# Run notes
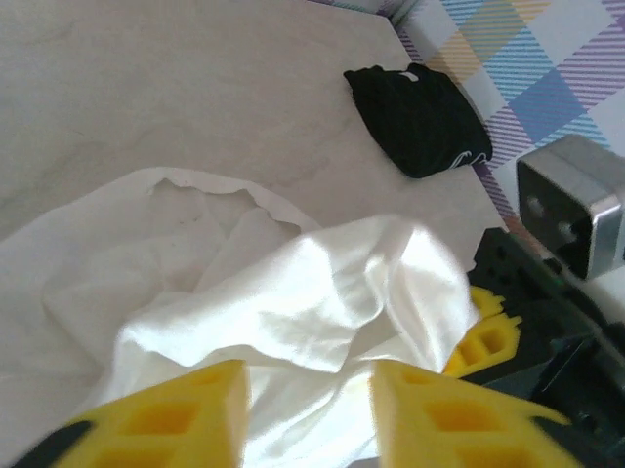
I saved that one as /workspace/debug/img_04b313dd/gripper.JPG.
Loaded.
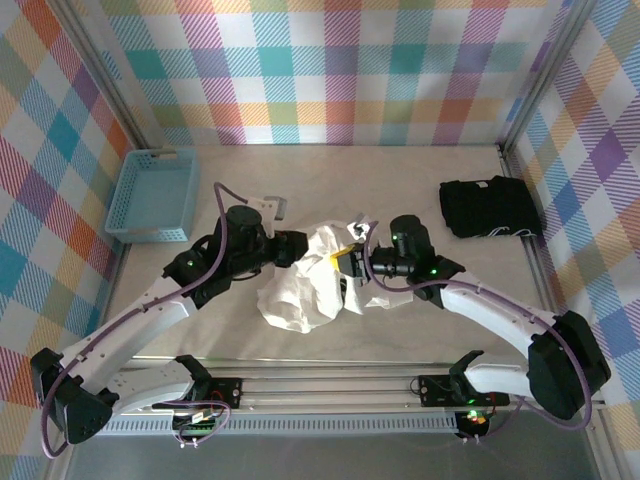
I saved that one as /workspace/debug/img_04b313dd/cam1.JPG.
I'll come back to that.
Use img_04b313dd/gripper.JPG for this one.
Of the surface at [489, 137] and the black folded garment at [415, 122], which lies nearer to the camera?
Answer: the black folded garment at [415, 122]
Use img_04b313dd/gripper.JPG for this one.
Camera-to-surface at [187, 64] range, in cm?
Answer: 44.8 centimetres
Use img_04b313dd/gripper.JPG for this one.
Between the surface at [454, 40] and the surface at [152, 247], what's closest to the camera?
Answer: the surface at [152, 247]
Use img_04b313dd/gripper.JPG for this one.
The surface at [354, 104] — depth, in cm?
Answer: 57.6 centimetres
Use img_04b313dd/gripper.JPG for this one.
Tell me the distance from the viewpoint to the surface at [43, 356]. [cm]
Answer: 26.8 centimetres
